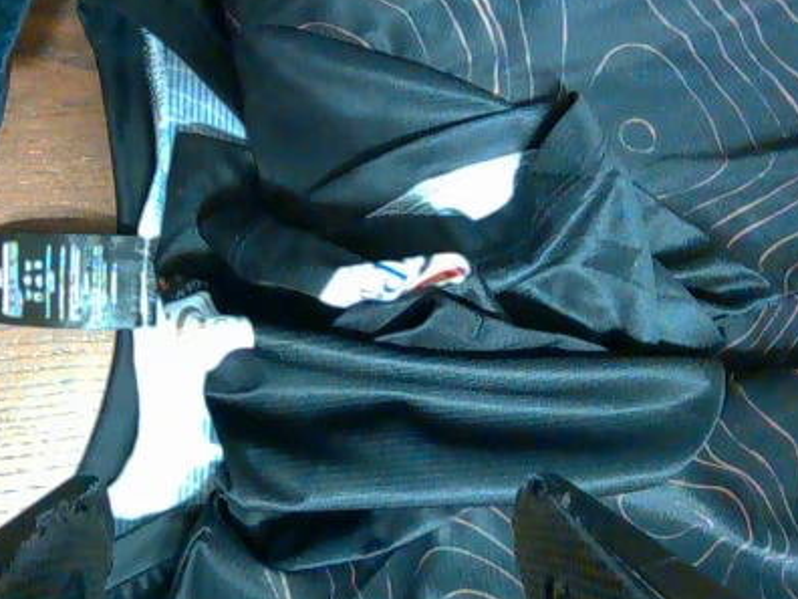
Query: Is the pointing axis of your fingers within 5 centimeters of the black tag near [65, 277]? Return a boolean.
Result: False
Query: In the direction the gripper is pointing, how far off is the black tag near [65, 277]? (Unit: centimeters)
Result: That'd be 12.0 centimeters.
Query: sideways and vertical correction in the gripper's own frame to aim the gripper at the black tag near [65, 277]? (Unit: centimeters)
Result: It's 8.1 centimeters left and 2.2 centimeters down in the gripper's frame.
